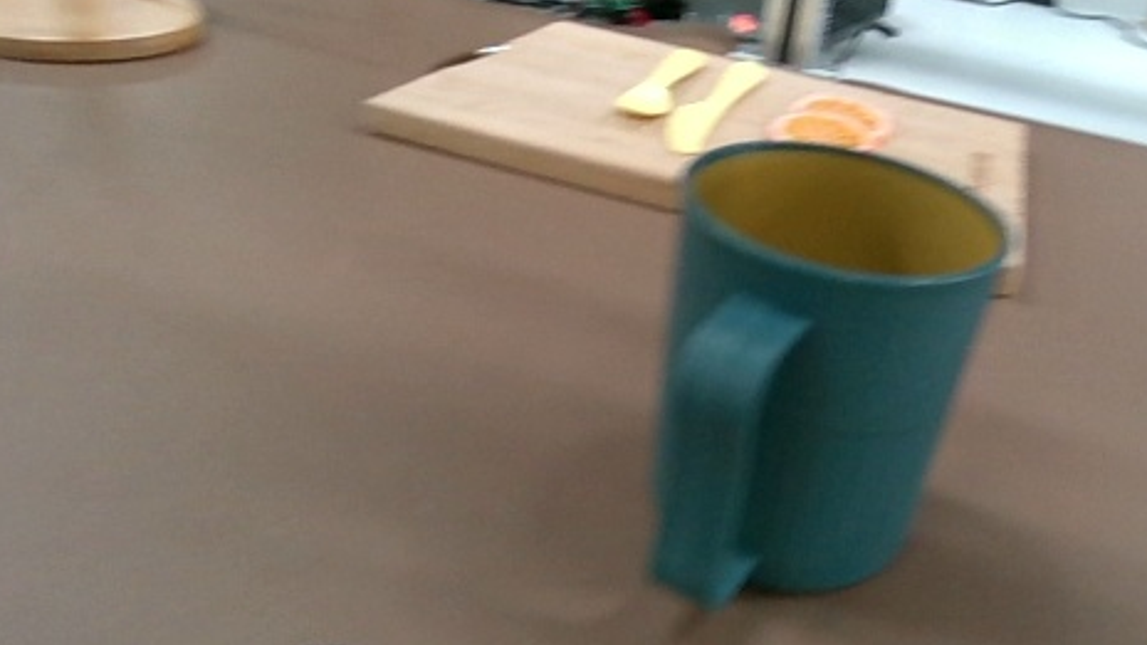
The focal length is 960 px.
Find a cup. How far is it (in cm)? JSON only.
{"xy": [821, 384], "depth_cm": 21.5}
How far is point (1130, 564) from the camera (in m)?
0.281
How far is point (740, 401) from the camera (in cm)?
19.2
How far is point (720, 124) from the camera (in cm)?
52.6
